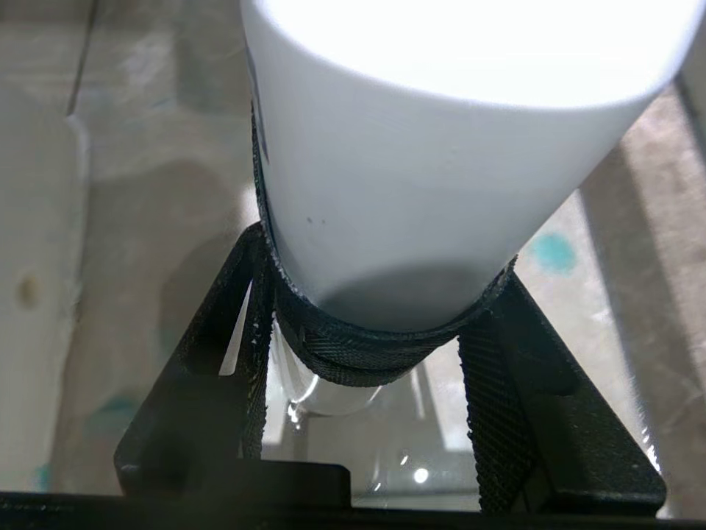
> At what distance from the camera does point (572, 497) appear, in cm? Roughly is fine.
The camera is 7 centimetres from point (572, 497).
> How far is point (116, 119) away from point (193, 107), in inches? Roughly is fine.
Just about 2 inches.
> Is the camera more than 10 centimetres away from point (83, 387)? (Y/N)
Y
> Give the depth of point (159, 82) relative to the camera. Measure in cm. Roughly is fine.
Maybe 31 centimetres.
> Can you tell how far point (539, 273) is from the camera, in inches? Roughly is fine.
Looks like 11 inches.
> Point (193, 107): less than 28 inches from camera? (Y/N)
Y
